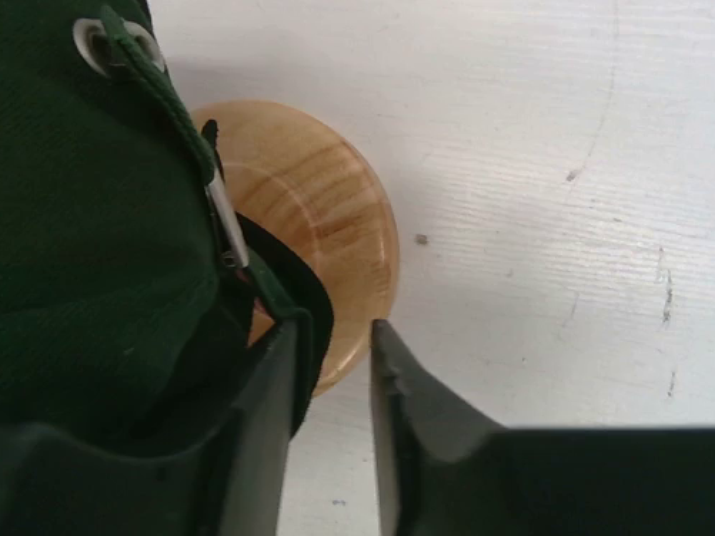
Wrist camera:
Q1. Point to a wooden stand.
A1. 320,214

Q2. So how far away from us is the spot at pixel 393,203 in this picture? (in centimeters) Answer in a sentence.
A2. The picture puts the spot at pixel 393,203 at a depth of 27.3 centimeters.

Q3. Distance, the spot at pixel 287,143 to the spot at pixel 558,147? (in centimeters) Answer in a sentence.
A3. Measured point to point, the spot at pixel 287,143 and the spot at pixel 558,147 are 12.5 centimeters apart.

